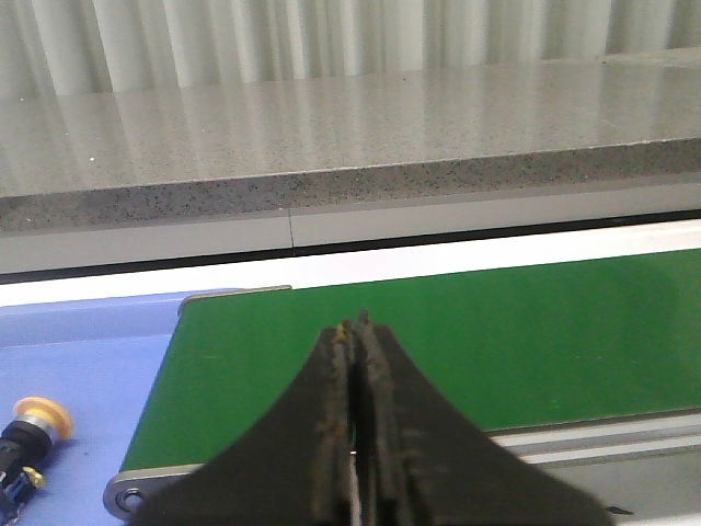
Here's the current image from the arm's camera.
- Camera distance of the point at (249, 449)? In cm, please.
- Somewhere near 7.0 cm.
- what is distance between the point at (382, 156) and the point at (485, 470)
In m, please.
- Estimated: 0.508 m.
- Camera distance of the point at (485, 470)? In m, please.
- Close to 0.065 m.
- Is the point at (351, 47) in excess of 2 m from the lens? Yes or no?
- no
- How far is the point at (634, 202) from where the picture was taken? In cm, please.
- Maybe 58.5 cm.
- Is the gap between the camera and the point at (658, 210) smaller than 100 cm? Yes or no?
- yes
